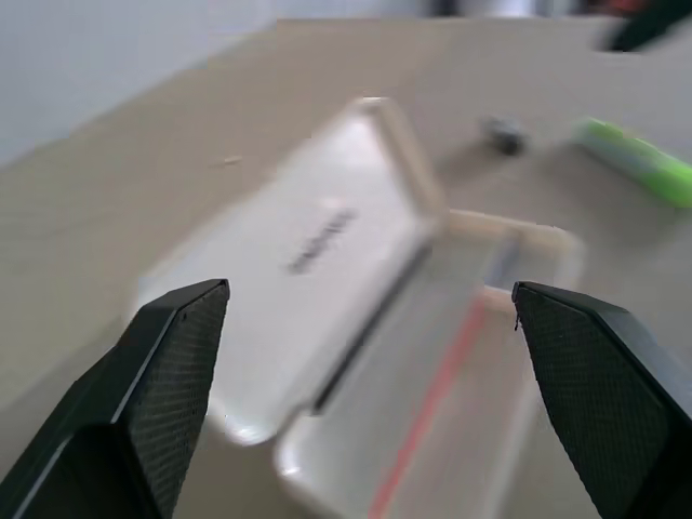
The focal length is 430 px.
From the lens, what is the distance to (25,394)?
0.795ft

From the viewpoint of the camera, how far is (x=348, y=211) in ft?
0.75

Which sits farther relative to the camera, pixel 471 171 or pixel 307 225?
pixel 471 171

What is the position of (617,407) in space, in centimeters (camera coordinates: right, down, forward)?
(4.2, 2.2, 6.6)

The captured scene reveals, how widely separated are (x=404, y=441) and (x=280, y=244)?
0.11m

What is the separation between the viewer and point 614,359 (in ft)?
0.22

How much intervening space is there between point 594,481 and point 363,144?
7.90 inches

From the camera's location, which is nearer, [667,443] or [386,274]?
[667,443]

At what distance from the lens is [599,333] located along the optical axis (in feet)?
0.23

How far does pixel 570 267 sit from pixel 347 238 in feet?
0.46

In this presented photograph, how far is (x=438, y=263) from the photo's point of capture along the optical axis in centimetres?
27.3

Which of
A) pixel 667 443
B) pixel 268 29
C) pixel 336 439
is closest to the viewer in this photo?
pixel 667 443

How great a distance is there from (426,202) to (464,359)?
0.12m

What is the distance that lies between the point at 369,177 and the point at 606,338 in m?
0.18

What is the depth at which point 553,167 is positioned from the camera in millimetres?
350

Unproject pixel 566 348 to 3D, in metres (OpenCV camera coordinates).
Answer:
(0.042, 0.016, 0.081)

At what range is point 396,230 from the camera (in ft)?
0.85

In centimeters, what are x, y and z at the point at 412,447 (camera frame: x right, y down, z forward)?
(3.0, 8.2, 19.0)

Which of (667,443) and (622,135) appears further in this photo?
(622,135)

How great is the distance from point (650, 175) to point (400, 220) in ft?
0.64

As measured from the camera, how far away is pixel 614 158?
33.2 cm

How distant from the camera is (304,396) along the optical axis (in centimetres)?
20.6

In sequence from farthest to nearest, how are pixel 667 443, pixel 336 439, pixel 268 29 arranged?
pixel 268 29
pixel 336 439
pixel 667 443
